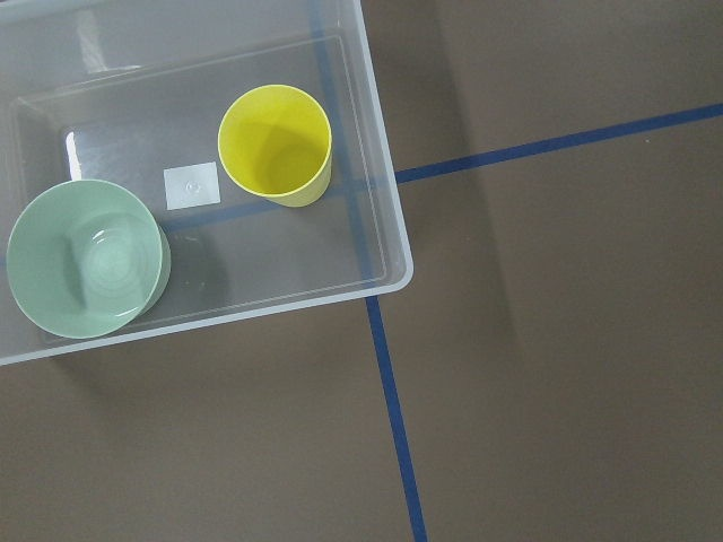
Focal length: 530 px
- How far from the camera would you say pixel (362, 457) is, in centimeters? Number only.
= 40.8
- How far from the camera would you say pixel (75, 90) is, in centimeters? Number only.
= 44.6
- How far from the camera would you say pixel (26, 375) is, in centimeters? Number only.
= 42.7
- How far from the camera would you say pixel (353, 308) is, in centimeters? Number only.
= 41.9
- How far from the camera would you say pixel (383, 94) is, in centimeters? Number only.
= 43.4
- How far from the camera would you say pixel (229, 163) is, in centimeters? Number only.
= 36.4
